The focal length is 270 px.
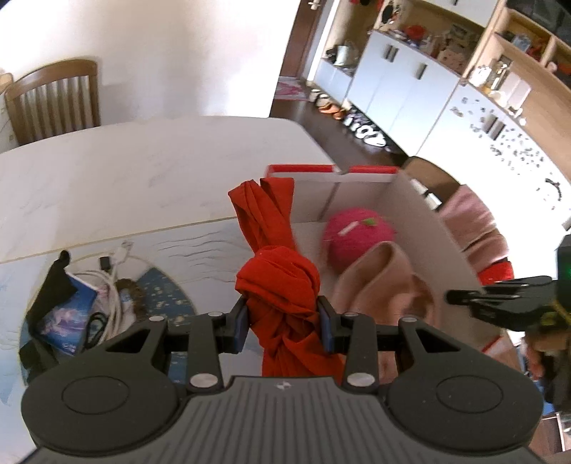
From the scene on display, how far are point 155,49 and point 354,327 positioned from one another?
1208mm

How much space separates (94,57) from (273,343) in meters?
1.22

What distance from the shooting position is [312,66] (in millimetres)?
2525

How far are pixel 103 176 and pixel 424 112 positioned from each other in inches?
79.49

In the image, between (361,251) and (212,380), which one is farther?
(361,251)

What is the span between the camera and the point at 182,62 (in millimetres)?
909

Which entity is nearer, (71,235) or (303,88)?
(71,235)

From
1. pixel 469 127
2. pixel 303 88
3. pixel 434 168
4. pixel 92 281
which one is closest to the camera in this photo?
pixel 92 281

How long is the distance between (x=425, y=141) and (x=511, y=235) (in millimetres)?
930

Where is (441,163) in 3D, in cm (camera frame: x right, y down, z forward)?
(113.9, -52.9, 162.2)

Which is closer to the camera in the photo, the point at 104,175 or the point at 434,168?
the point at 104,175

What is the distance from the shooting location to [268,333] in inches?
5.00

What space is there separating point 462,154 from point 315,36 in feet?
6.71

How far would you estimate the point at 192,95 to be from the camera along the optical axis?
1.07 m

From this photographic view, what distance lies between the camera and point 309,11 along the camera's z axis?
6.838 ft

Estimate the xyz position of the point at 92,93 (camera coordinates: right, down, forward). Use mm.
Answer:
(-742, -557, 718)

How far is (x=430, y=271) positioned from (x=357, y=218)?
127 mm

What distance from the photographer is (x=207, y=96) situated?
1107 mm

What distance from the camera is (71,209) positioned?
302mm

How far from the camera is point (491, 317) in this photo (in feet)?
0.67

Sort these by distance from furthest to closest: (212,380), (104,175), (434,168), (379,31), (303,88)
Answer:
1. (303,88)
2. (379,31)
3. (434,168)
4. (104,175)
5. (212,380)

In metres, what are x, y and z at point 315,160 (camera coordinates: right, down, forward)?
(0.062, -0.151, 0.506)

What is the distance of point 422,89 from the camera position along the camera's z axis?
157.0 centimetres
